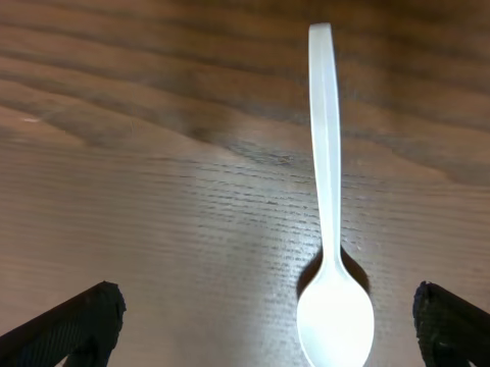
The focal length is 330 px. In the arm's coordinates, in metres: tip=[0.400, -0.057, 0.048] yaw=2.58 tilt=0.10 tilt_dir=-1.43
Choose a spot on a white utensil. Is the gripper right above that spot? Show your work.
White utensil: pixel (335, 306)
Spot straight below the gripper: (270, 207)
Offset right in the picture ≈ 0.032 m
Offset up in the picture ≈ -0.046 m
Picture right, in the arm's axes = (cos(yaw), sin(yaw)) = (cos(2.58), sin(2.58)) = (-0.846, 0.533)
Picture up, in the arm's axes = (-sin(yaw), cos(yaw)) = (-0.533, -0.846)
Move = offset right × picture right + offset up × picture up = 0.032 × (-0.846, 0.533) + (-0.046) × (-0.533, -0.846) = (-0.003, 0.056) m
New position = tip + move = (0.400, -0.057) + (-0.003, 0.056) = (0.397, -0.001) m
Distance to move = √((-0.003)² + 0.056²) = 0.056 m
Lined up (within 0.02 m)? 0.056 ≥ 0.02, so no
